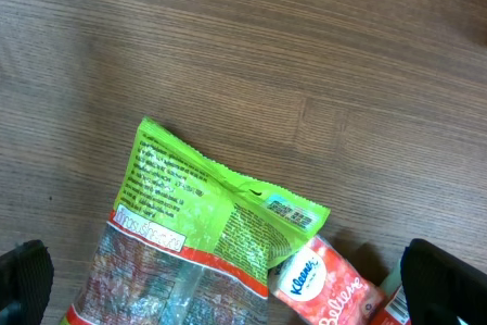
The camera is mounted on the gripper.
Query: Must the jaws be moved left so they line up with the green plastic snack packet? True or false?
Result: True.
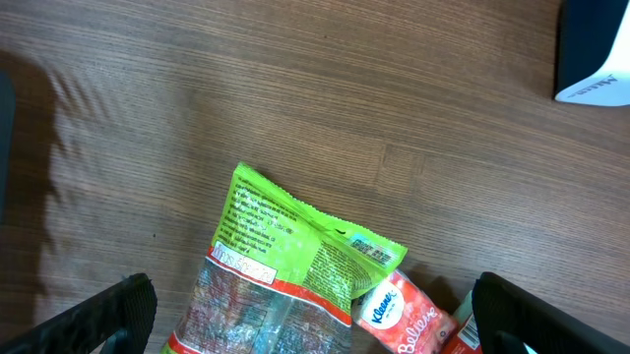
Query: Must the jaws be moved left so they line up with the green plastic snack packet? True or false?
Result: True.
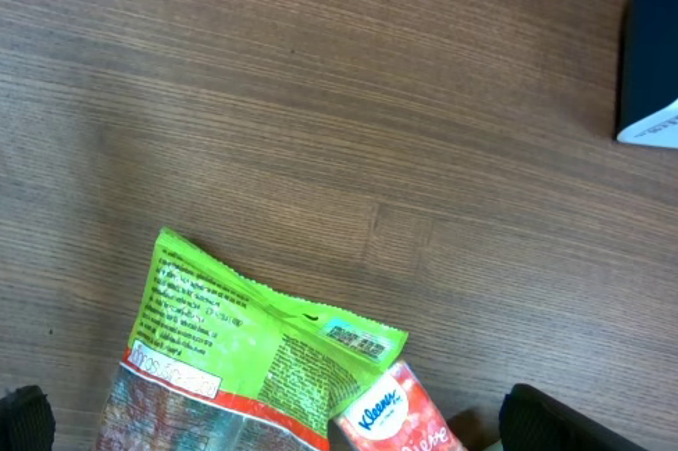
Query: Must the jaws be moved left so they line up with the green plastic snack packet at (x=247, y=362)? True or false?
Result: True.
